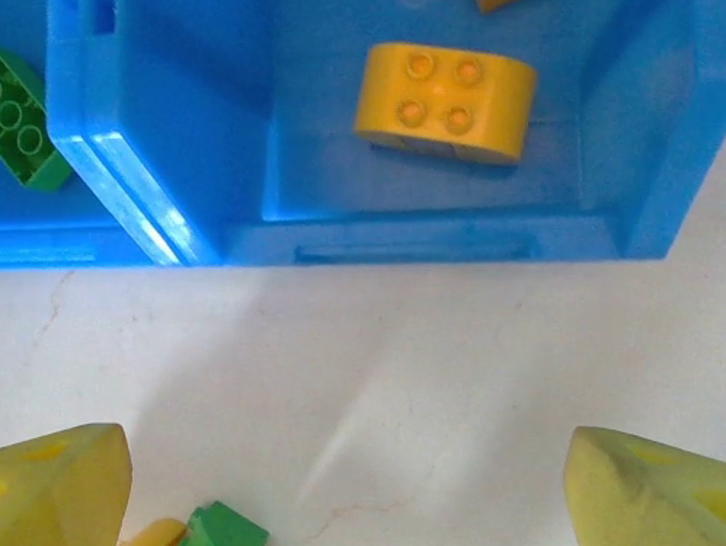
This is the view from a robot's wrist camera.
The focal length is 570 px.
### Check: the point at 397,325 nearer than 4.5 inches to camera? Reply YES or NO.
NO

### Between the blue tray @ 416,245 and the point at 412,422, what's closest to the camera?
the blue tray @ 416,245

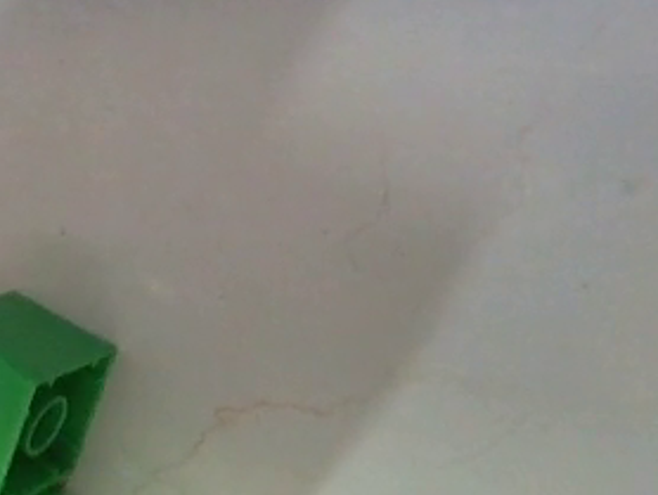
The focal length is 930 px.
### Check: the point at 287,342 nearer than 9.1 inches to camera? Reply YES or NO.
YES

